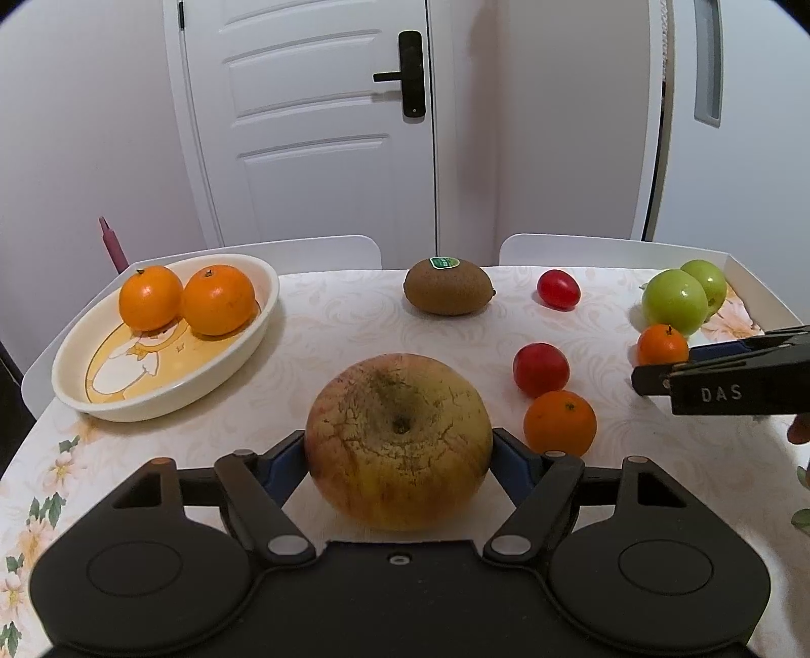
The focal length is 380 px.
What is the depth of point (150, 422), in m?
0.198
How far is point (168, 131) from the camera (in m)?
0.854
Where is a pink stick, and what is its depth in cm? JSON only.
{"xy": [114, 248], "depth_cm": 39.7}
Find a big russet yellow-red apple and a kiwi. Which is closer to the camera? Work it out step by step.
Big russet yellow-red apple: pixel (398, 439), depth ≈ 11.8 cm
Kiwi: pixel (448, 285), depth ≈ 25.1 cm
Compare the depths: 11.8 < 25.1
Closer to the camera: big russet yellow-red apple
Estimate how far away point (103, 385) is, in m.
0.217
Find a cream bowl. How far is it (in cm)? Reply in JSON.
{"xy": [76, 377], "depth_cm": 20.7}
